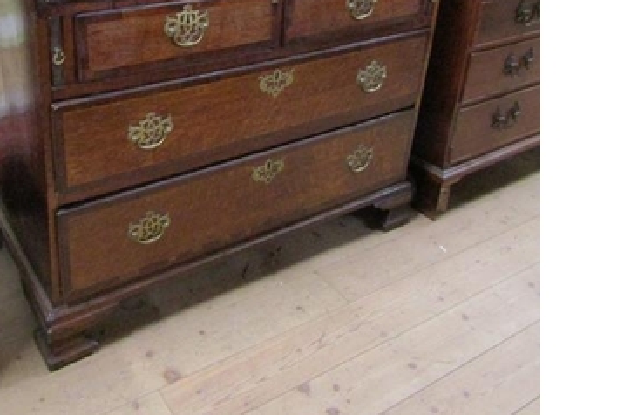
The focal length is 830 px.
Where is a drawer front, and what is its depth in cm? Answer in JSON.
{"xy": [229, 117], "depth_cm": 181.7}
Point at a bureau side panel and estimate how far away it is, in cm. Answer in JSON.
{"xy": [4, 46], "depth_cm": 174.7}
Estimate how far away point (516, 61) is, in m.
2.338
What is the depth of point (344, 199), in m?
2.188
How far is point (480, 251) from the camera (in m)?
2.293
